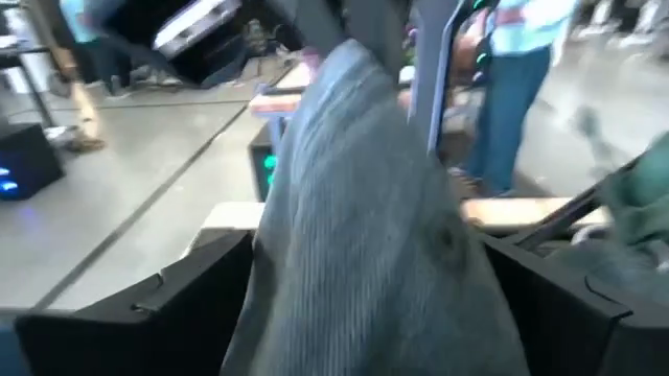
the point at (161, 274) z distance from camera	0.074 m
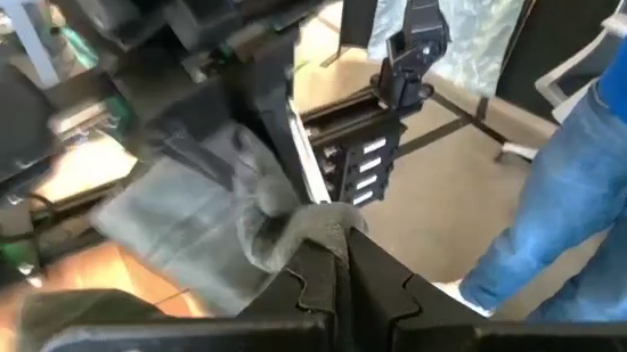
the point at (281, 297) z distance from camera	0.064 m
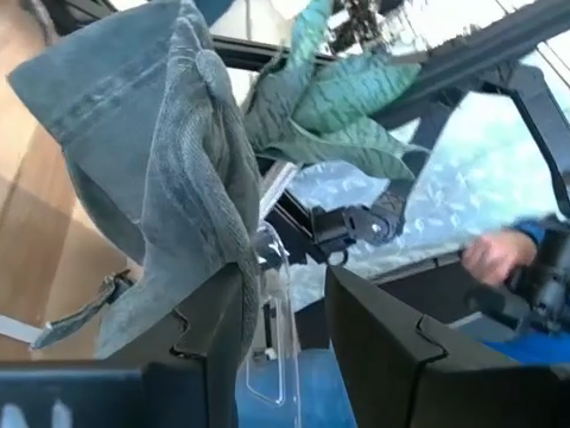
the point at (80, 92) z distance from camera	0.122 m
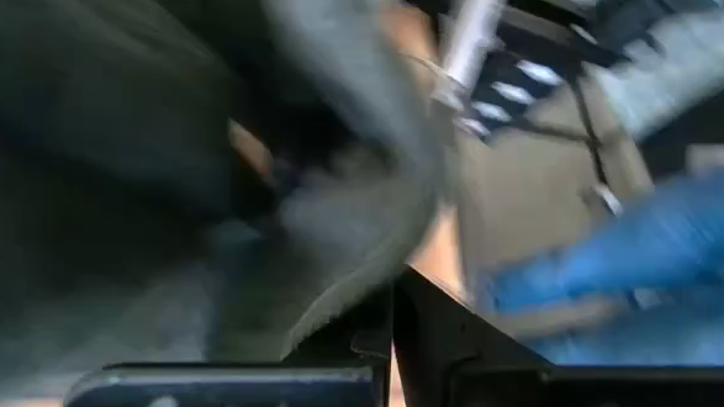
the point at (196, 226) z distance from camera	0.193 m
